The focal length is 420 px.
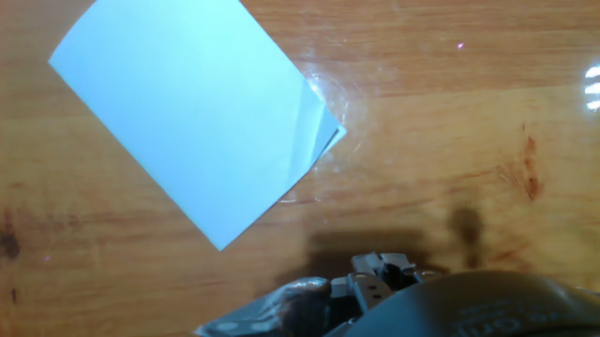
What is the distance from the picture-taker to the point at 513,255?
1.162ft

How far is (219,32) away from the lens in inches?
14.00

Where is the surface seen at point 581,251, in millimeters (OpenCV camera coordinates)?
(229, 67, 354)

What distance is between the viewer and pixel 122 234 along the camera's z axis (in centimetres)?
35.9

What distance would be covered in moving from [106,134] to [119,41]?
0.258 feet

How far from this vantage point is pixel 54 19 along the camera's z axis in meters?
0.359

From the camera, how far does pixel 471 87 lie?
0.353 meters

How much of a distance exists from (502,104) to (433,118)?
0.058 meters

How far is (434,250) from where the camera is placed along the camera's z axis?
0.355 meters

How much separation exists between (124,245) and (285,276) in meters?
0.138

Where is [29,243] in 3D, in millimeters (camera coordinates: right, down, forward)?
(-234, 61, 360)

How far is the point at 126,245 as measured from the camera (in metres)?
0.359

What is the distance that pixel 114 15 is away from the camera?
0.357 m

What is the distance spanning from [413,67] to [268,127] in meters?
0.131

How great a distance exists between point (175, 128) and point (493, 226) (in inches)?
10.92

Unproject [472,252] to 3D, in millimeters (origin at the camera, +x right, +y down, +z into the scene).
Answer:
(139, 67, 354)

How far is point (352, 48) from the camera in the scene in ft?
1.164

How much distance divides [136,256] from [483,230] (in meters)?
0.291
